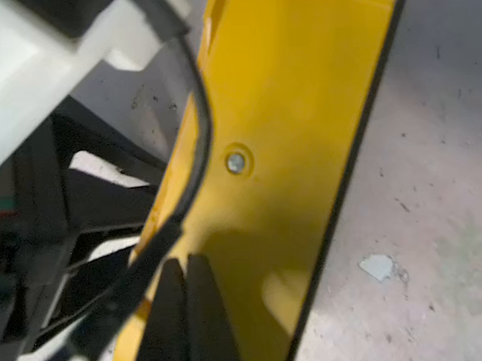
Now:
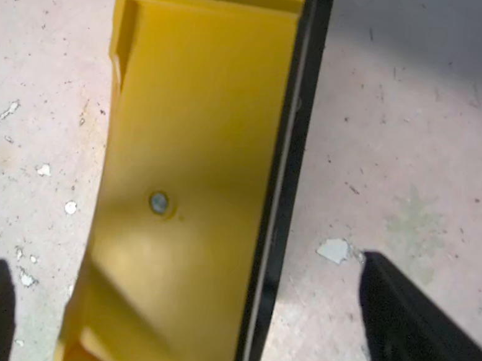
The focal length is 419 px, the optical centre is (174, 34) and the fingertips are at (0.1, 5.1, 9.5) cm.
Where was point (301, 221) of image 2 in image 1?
[345, 232]
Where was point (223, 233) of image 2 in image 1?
[298, 197]
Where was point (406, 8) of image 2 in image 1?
[478, 31]
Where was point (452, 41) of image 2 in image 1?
out of view
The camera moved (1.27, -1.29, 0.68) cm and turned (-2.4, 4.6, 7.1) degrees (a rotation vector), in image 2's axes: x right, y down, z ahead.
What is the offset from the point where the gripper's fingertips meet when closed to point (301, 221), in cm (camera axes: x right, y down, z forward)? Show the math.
In image 1: (345, 232)
Lens distortion: small
With the camera's turn undone = (345, 232) rotated by (2.4, -4.6, -7.1) degrees = (325, 186)
Shift in y = 186 − 221 = -35 px
Pixels from centre = 186 − 34 = 152 px
Depth = (focal length × move down − pixels from centre × move ahead) / shift = (419 × (-1.29) − 152 × 0.68) / (-35) = (-540.51 − 103.36) / (-35) = -643.87 / (-35) = 18.4 cm
Right of the camera ≈ 5.5 cm
Down from the camera ≈ 7.7 cm
From the fingertips = (right, down, depth) − fingertips = (5.5, 7.7, 18.4) − (0.1, 5.1, 9.5) = (5.4, 2.6, 8.9) cm
If I closed now, would that point be between the fingertips? no
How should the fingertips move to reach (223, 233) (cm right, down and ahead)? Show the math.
In image 1: (298, 197)
Lens distortion: small
With the camera's turn undone = (298, 197) rotated by (2.4, -4.6, -7.1) degrees = (278, 160)
Shift in y = 160 − 233 = -73 px
Pixels from centre = 160 − 34 = 126 px
Depth = (focal length × move down − pixels from centre × move ahead) / shift = (419 × (-1.29) − 126 × 0.68) / (-73) = (-540.51 − 85.68) / (-73) = -626.19 / (-73) = 8.6 cm
Right of the camera ≈ 1.0 cm
Down from the camera ≈ 3.8 cm
From the fingertips = (right, down, depth) − fingertips = (1.0, 3.8, 8.6) − (0.1, 5.1, 9.5) = (0.9, -1.3, -0.9) cm
If I closed now, would that point be between the fingertips? maybe
